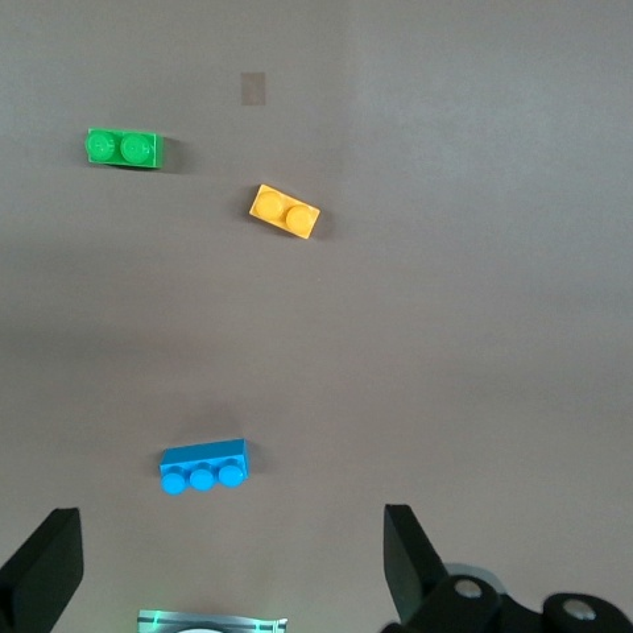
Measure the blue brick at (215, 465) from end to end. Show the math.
Physical size ≈ 9.6 cm
Edges: (160, 473), (248, 461)
Size in the image = √((248 − 160)² + (473 − 461)²) = 89 px
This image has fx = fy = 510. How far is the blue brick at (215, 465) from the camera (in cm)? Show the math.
Distance from the camera = focal length × physical size / size in the image = 510 × 9.6 / 89 = 55.0 cm
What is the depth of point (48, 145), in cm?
50.8
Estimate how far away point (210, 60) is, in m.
0.49
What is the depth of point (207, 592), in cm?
65.8
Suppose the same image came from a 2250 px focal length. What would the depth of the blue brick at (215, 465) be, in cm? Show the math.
Distance from the camera = focal length × physical size / size in the image = 2250 × 9.6 / 89 = 242.7 cm
